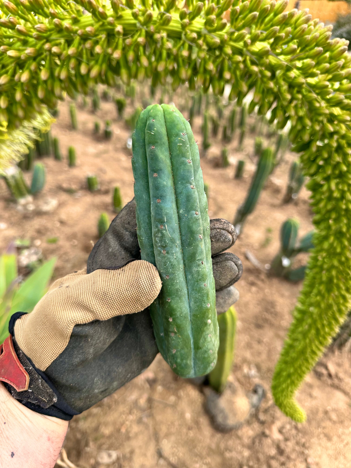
[INFO] the black glove cuff @ (38, 386) depth estimate: 0.308 meters
[INFO] the cactus cutting @ (175, 239)_width: 0.063 meters
[INFO] true length of the black glove cuff @ (38, 386): 0.105 meters
[INFO] the cactus cutting @ (175, 239) span: 0.248 meters
[INFO] distance from camera to the green agave leaf @ (33, 288): 0.552 meters
